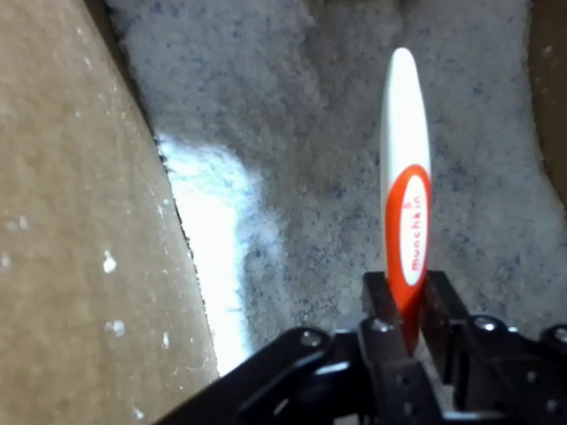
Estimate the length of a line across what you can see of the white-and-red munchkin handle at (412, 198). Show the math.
True size ≈ 1.5 cm
Edge pixels: (382, 199), (430, 198)
Apparent size = √((430 - 382)² + (199 - 198)²) = 48 px
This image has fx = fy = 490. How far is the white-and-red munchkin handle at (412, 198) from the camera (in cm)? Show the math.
Distance from the camera = focal length · true size / apparent size = 490 · 1.5 / 48 = 15.3 cm
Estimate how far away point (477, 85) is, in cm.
20.7
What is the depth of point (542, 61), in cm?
18.7
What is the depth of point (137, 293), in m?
0.121
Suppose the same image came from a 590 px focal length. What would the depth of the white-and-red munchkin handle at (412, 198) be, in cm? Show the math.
Distance from the camera = focal length · true size / apparent size = 590 · 1.5 / 48 = 18.4 cm
